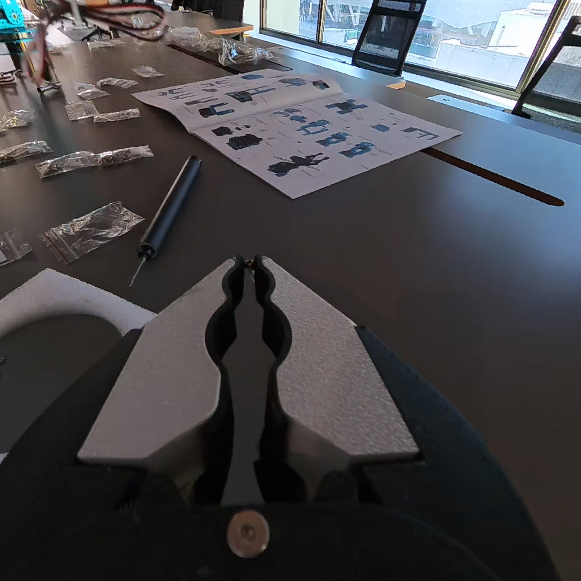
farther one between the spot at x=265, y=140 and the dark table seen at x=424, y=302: spot at x=265, y=140
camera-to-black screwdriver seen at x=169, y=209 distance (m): 0.29
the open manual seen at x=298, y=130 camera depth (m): 0.46
